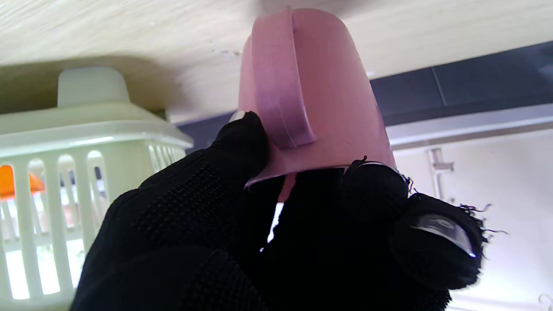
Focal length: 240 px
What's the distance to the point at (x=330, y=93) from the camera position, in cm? 11.3
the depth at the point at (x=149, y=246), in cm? 5.6
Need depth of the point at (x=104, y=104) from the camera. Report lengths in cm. 18.7
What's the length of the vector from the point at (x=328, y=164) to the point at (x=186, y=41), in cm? 14.7
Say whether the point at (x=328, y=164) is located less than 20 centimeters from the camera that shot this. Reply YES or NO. YES
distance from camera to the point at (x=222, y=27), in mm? 169
